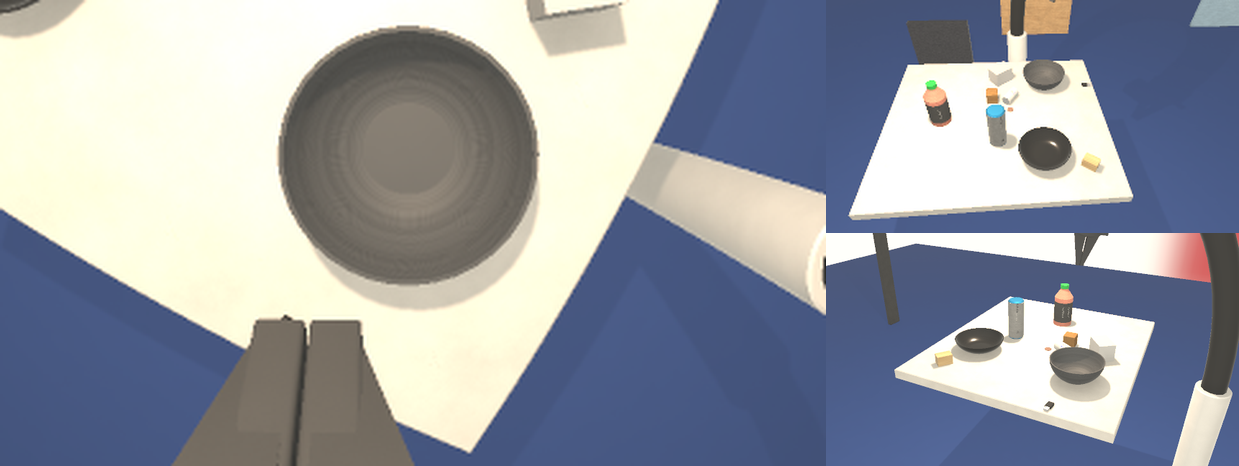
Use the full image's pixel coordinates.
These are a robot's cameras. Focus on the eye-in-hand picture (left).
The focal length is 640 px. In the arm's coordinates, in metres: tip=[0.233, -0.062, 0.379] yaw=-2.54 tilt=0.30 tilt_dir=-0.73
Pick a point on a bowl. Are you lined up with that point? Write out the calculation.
Bowl: pixel (407, 154)
Going straight down, the gripper lands at: (382, 149)
Gap right in the picture ~ 0.017 m
Gap up in the picture ~ -0.004 m
Picture right, in the arm's axes = (cos(yaw), sin(yaw)) = (cos(-2.54), sin(-2.54)) = (-0.824, -0.566)
Picture up, in the arm's axes = (-sin(yaw), cos(yaw)) = (0.566, -0.824)
Move = gap right * picture right + gap up * picture up = 0.017 * (-0.824, -0.566) + (-0.004) * (0.566, -0.824) = (-0.016, -0.006) m
New position = tip + move = (0.233, -0.062) + (-0.016, -0.006) = (0.217, -0.068) m
Distance to move = sqrt((-0.016)**2 + (-0.006)**2) = 0.017 m
Lined up (within 0.02 m)? 0.017 < 0.02, so yes
